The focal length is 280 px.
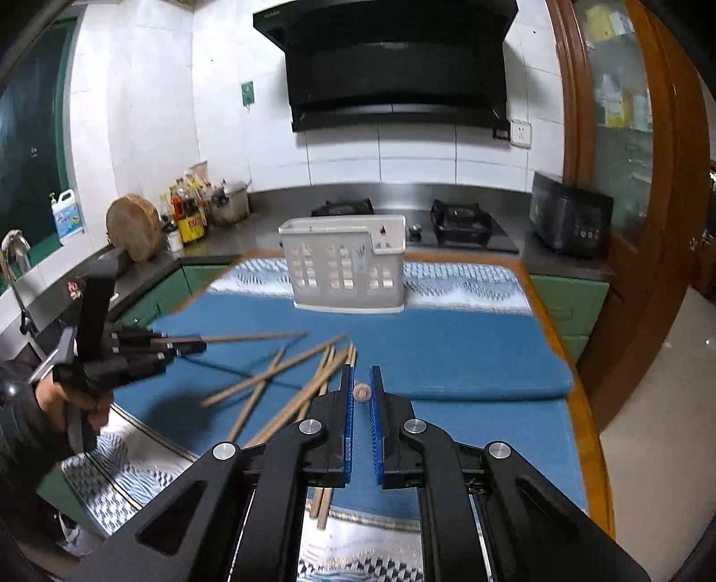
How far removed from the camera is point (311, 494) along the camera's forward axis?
0.216m

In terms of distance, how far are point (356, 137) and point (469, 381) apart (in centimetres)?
109.9

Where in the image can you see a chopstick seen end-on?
(362,391)

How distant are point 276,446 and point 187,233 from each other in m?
1.188

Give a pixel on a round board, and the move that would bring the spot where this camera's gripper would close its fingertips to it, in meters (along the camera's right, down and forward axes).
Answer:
(133,233), offset (-0.935, -0.336, 0.714)

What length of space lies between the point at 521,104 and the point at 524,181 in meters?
0.355

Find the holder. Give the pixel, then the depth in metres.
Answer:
(344, 269), 0.420 metres

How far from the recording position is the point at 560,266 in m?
0.630

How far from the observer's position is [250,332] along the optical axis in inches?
16.80

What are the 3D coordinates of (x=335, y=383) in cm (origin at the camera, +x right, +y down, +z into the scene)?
(-2.7, 9.7, 33.1)

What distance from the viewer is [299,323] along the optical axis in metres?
0.444

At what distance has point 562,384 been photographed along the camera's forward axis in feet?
0.845

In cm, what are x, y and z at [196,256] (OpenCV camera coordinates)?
(-59.1, -17.9, 88.1)

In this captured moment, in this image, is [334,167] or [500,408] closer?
[500,408]

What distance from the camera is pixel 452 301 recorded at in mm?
458

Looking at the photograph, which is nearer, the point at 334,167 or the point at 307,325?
the point at 307,325

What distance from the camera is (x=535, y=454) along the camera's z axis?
8.53 inches

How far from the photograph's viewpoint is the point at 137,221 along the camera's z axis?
0.810 m

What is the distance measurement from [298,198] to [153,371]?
1163mm

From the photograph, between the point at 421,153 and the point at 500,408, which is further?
the point at 421,153
